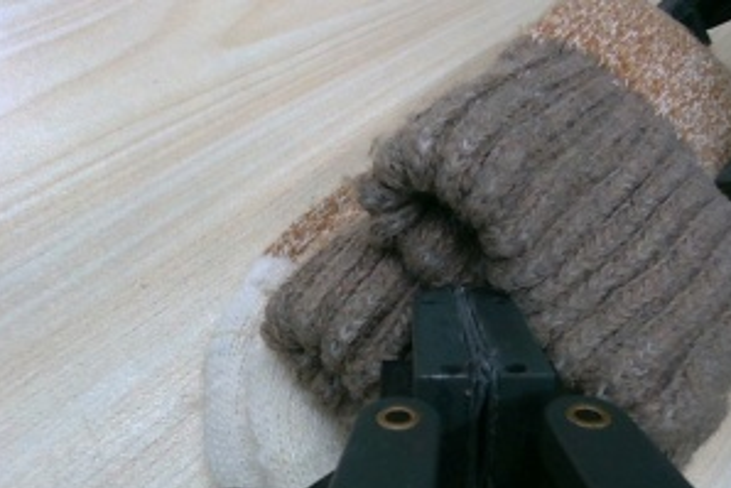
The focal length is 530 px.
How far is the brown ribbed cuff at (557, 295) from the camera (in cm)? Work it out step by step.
Actual size ≈ 8.3 cm
Opposite edges: (371, 167), (724, 411)
Apparent size = √((724 - 371)² + (411 - 167)²) = 429 px
Distance = focal length × actual size / apparent size = 530 × 8.3 / 429 = 10.3 cm
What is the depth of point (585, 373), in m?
0.085
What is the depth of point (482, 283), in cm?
10.0
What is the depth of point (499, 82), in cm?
11.8
